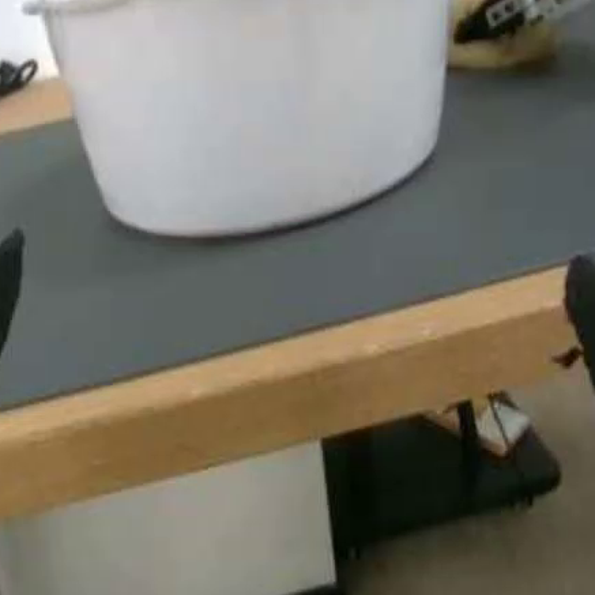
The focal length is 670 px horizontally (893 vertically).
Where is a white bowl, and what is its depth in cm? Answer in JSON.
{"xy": [256, 76], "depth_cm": 27.6}
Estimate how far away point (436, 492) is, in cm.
120.7
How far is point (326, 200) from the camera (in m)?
0.312
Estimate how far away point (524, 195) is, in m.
0.297
